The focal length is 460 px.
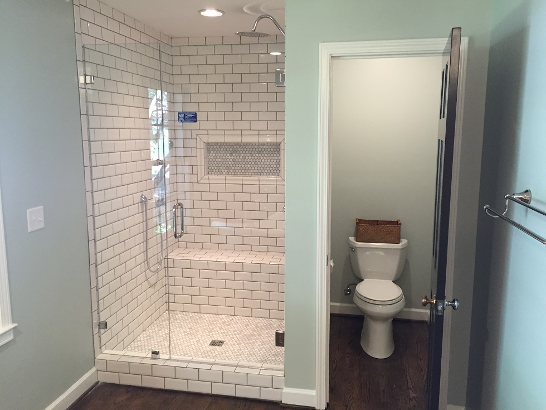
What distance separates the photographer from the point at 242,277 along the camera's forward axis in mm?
3814

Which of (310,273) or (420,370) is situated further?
(420,370)

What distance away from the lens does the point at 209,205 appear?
4035mm

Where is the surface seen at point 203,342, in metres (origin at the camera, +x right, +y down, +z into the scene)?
(-0.51, 1.01, 3.36)

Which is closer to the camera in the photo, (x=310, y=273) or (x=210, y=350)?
(x=310, y=273)

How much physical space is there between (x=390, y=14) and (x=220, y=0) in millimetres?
1066

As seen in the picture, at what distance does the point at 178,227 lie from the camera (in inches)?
152

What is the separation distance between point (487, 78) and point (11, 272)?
2.56 meters

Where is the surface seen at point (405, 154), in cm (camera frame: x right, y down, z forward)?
(110, -42, 380)

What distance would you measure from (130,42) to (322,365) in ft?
8.42

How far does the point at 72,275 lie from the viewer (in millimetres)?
2734

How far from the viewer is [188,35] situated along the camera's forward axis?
12.6ft

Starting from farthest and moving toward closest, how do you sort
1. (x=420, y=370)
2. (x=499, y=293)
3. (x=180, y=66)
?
(x=180, y=66)
(x=420, y=370)
(x=499, y=293)

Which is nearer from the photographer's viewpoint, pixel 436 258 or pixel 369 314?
pixel 436 258

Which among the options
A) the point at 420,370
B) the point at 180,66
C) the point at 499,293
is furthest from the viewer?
the point at 180,66

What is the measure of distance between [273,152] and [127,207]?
1322 mm

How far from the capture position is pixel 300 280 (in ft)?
8.71

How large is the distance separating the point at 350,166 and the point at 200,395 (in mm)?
2158

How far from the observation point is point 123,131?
3188 millimetres

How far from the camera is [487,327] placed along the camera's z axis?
2246 millimetres

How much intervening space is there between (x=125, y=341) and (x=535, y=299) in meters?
2.61

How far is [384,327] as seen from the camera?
3.39 meters

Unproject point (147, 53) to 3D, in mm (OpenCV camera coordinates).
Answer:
(-889, -1072, 3227)
